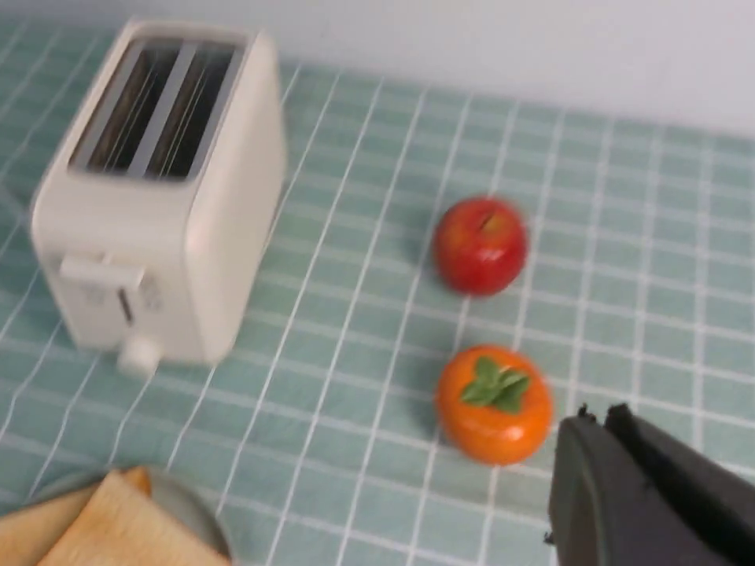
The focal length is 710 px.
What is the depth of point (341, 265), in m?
0.635
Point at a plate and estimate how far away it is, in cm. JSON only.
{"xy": [174, 496], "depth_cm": 51.7}
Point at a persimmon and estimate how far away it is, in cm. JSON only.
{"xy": [492, 395], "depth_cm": 49.5}
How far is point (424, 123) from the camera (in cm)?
72.3
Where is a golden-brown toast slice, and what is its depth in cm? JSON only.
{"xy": [126, 533], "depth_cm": 45.0}
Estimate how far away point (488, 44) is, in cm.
72.2
